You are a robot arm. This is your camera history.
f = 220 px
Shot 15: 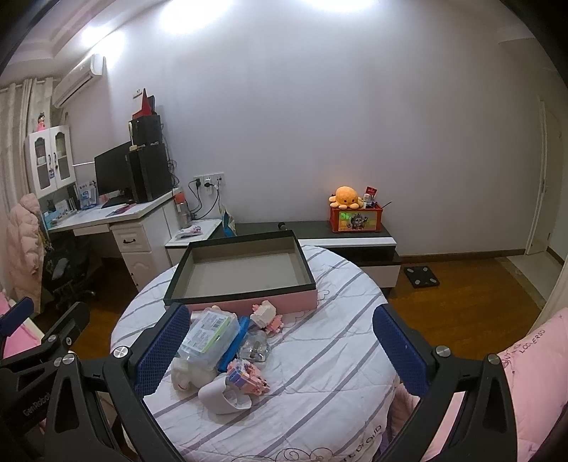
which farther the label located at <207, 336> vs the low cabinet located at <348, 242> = the low cabinet
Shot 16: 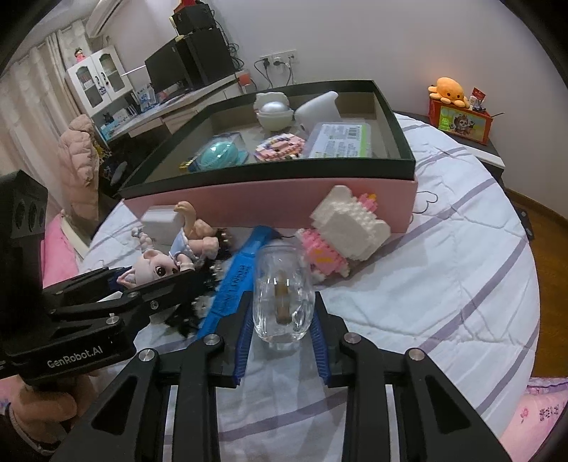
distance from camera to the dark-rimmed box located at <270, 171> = 0.13 metres
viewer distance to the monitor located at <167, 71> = 1.07 metres
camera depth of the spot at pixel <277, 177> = 0.13 metres
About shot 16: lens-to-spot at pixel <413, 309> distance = 0.11 metres
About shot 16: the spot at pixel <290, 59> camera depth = 0.93 metres
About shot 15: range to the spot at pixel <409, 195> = 1.39 metres
